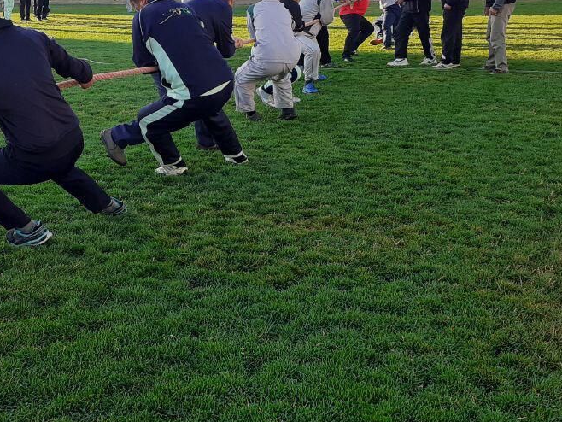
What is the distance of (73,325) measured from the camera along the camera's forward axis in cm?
396

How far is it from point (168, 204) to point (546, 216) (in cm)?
273

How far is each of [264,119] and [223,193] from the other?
9.28 feet

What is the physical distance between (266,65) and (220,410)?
17.8ft

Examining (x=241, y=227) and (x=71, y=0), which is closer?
(x=241, y=227)

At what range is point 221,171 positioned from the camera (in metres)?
6.88

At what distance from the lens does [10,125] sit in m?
4.59

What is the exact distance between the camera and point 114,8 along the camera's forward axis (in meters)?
28.2

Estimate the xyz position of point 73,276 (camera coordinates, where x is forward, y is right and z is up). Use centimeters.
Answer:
(458, -125, -39)

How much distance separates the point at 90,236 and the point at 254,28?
12.5 feet

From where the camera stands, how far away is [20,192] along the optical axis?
613 cm

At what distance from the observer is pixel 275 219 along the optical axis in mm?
5689

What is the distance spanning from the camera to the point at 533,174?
6.85 meters

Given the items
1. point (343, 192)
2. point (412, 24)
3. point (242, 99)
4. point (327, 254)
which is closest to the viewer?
point (327, 254)

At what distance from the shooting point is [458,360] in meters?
3.76

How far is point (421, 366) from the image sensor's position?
12.1ft

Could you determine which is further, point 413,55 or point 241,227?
point 413,55

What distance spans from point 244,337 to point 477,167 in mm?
3822

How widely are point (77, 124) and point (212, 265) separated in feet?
4.16

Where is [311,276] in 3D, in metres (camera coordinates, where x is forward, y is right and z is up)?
(4.68, 0.17, -0.38)

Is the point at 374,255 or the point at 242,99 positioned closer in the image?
the point at 374,255

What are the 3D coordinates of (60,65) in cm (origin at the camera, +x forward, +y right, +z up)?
(492, -144, 95)

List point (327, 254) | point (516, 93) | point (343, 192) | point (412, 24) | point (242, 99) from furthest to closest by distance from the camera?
point (412, 24) > point (516, 93) > point (242, 99) > point (343, 192) > point (327, 254)
